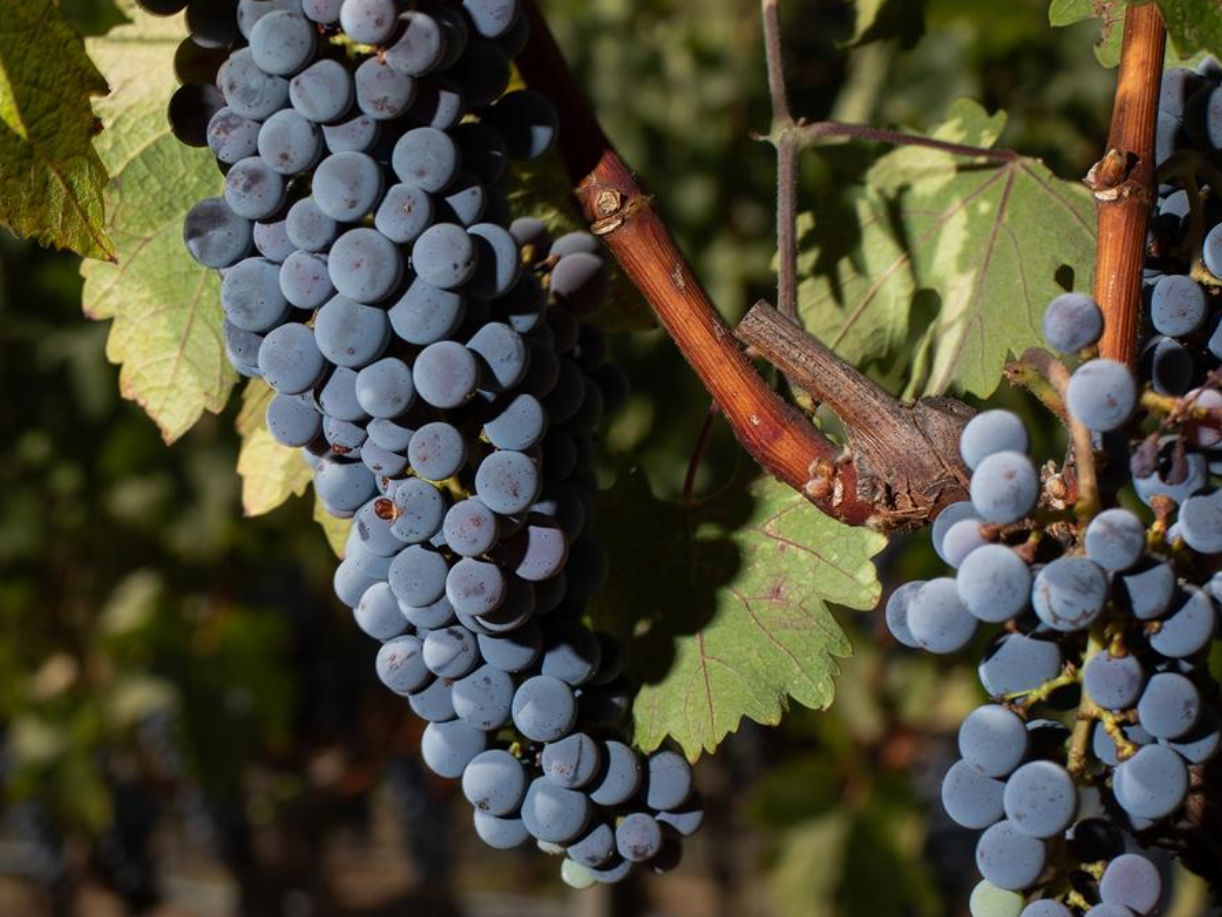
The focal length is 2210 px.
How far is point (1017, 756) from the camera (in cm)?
35.3
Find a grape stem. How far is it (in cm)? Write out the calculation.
Pixel: (1127, 183)
Opposite edges: (1114, 359), (1144, 4)
Size in pixels = sqrt((1144 - 1114)^2 + (359 - 4)^2) = 356 px
Actual size ≈ 5.9 cm
Distance from the camera = focal length * actual size / size in pixels = 2210 * 5.9 / 356 = 36.6 cm
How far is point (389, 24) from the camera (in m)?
0.360
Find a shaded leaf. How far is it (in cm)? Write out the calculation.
Pixel: (151, 237)
Opposite edges: (127, 2), (176, 435)
Size in pixels = sqrt((176 - 127)^2 + (435 - 2)^2) = 436 px
Actual size ≈ 9.0 cm
Distance from the camera = focal length * actual size / size in pixels = 2210 * 9.0 / 436 = 45.6 cm
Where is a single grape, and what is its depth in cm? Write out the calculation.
Pixel: (1019, 664)
Opposite edges: (979, 675), (1059, 653)
Size in pixels = sqrt((1059 - 979)^2 + (675 - 653)^2) = 83 px
Actual size ≈ 1.3 cm
Distance from the camera = focal length * actual size / size in pixels = 2210 * 1.3 / 83 = 34.6 cm
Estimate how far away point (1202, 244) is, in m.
0.382
